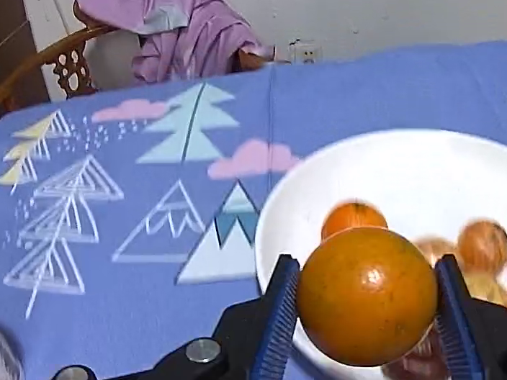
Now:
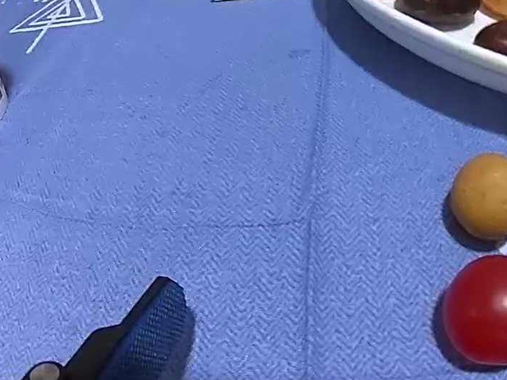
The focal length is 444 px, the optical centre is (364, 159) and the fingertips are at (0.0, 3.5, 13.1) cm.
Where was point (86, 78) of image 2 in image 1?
[85, 362]
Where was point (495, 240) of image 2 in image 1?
out of view
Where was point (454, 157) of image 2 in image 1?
out of view
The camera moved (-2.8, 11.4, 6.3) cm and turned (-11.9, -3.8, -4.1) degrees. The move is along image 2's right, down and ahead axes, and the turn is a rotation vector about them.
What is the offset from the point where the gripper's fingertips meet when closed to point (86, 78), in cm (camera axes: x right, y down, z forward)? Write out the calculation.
Same point in image 1: (85, 362)
Lens distortion: too large to triangulate
Depth: about 19.8 cm
Right of the camera: about -14.7 cm
Down from the camera: about -4.3 cm
From the fingertips = (right, down, depth) - fingertips = (-14.7, -4.3, 19.8) - (0.0, 3.5, 13.1) = (-14.7, -7.8, 6.7) cm
Between the fingers? no
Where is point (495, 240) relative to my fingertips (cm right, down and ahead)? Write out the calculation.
Same point in image 1: out of view, so can't triangulate
Depth: about 14.1 cm
Right of the camera: about 4.3 cm
Down from the camera: about 2.7 cm
From the fingertips = (right, down, depth) - fingertips = (4.3, 2.7, 14.1) - (0.0, 3.5, 13.1) = (4.3, -0.8, 1.0) cm
Between the fingers? maybe
